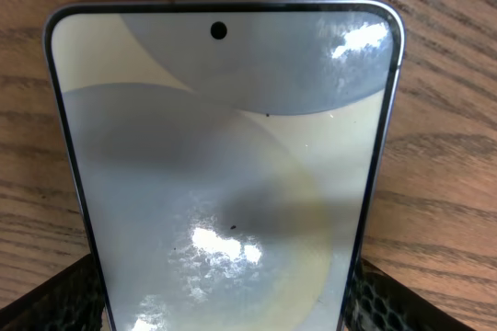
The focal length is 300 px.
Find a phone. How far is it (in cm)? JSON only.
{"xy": [225, 99], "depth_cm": 6.5}
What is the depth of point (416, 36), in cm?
6.8
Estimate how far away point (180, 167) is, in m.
0.07
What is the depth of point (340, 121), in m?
0.07
